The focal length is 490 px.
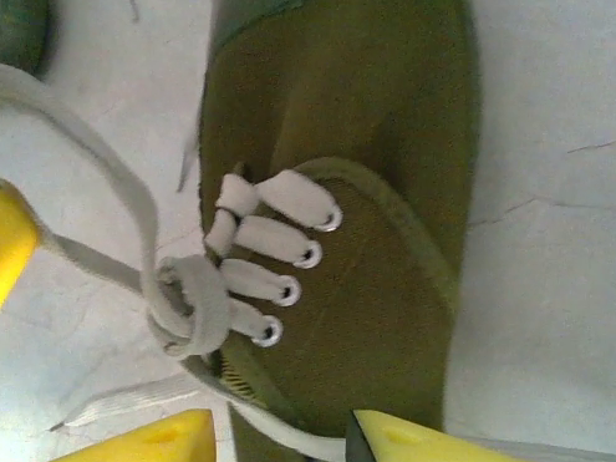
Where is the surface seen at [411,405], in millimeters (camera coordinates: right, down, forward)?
(28, 47, 133)

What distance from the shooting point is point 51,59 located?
27.7 cm

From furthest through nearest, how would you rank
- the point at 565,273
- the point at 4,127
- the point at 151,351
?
the point at 4,127
the point at 151,351
the point at 565,273

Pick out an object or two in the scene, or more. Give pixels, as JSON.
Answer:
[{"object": "free lace", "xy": [242, 402]}]

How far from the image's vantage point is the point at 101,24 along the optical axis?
0.26m

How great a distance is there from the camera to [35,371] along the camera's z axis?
0.996 feet

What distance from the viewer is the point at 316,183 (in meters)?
0.14

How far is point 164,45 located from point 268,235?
146mm

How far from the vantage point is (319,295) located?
0.13m

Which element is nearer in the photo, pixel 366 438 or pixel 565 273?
pixel 366 438

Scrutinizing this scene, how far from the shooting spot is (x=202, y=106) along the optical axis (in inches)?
7.24

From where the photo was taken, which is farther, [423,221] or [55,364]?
[55,364]

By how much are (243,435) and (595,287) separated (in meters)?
0.13

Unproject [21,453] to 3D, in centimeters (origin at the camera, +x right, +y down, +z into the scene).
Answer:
(-19.8, 15.5, 31.8)

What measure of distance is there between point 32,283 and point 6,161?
0.08 metres

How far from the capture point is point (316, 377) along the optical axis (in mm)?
130

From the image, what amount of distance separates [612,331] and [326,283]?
90 mm

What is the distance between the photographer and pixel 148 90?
0.24m
